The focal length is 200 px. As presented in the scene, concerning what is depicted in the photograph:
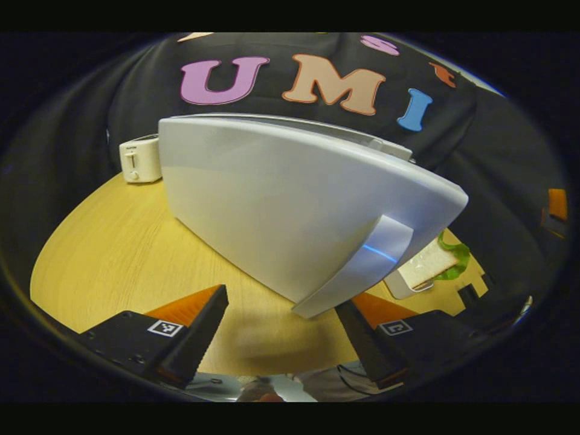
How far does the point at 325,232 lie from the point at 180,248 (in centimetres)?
26.4

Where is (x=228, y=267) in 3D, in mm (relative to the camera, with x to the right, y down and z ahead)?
(-94, 86, 275)

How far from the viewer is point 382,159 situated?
79 mm

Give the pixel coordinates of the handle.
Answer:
[361, 269]

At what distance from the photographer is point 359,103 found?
558mm

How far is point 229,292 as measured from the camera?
0.239 metres

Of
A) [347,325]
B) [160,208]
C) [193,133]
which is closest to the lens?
[347,325]

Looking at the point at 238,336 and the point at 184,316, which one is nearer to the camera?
the point at 184,316

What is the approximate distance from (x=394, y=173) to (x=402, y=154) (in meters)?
0.305

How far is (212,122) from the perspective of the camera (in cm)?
13.0

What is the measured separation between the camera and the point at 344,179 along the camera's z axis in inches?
3.71

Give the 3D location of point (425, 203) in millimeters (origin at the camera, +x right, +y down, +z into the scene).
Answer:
(64, -7, 75)

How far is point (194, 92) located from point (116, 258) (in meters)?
0.623

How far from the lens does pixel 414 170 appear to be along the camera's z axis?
0.239ft

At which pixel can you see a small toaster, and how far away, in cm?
[139, 159], 37.8 cm

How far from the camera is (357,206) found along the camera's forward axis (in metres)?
0.098

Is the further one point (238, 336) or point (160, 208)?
point (160, 208)

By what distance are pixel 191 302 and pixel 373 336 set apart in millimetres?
111

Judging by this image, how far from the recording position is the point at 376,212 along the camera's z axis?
93 millimetres
